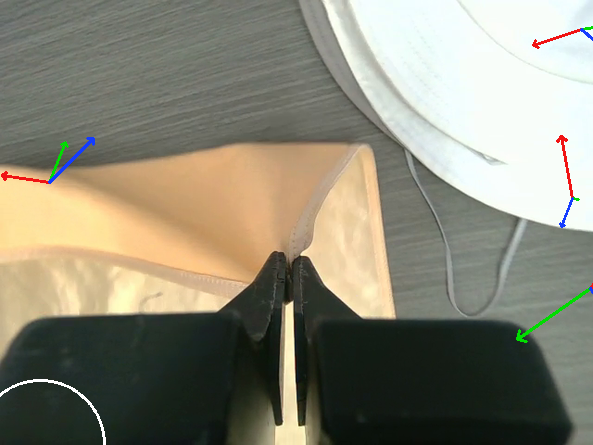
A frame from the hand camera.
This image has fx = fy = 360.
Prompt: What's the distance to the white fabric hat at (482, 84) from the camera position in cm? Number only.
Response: 21.1

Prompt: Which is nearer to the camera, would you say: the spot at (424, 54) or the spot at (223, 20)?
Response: spot at (424, 54)

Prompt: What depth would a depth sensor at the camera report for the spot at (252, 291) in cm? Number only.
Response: 10.2

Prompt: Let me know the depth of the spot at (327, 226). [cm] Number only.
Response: 24.3

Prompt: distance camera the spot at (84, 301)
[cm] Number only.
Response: 28.2

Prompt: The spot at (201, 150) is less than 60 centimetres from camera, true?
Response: Yes

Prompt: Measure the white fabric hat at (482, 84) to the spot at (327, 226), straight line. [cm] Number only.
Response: 12.6

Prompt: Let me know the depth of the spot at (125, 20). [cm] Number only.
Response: 26.4

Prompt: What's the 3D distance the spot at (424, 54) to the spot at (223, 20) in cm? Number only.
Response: 14.1

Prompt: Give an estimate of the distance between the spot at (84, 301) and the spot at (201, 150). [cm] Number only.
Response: 15.1

